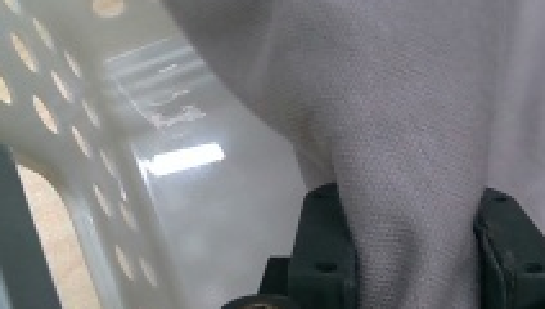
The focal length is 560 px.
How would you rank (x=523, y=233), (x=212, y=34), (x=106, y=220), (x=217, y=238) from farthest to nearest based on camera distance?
1. (x=217, y=238)
2. (x=106, y=220)
3. (x=212, y=34)
4. (x=523, y=233)

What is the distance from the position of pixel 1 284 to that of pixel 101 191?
0.199 ft

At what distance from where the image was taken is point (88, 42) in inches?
6.78

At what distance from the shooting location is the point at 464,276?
0.266ft

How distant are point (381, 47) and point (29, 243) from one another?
0.204ft

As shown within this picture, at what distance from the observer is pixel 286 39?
0.091 m

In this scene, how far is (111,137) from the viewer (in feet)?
0.564

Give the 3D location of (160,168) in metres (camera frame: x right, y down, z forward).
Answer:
(-0.032, 0.005, 0.174)

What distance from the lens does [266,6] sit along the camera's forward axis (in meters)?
0.094

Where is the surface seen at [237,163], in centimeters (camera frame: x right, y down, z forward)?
(-1.0, 0.3, 17.3)

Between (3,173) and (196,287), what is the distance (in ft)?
0.252

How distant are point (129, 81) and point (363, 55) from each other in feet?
0.364

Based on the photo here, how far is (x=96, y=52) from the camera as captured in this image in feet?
0.579

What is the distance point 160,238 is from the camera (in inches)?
6.54

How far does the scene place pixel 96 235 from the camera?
0.122 m

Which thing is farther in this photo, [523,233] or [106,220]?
[106,220]

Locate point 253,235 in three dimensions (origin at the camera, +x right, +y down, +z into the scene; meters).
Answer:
(-0.005, 0.024, 0.164)

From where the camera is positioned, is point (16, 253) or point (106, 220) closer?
point (16, 253)

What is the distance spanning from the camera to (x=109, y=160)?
6.37 inches

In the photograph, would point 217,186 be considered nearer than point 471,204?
No

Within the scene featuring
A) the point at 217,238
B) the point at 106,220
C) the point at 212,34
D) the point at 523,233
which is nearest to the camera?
the point at 523,233

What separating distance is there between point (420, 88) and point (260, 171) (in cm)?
9.0

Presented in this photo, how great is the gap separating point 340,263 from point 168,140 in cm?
10.8
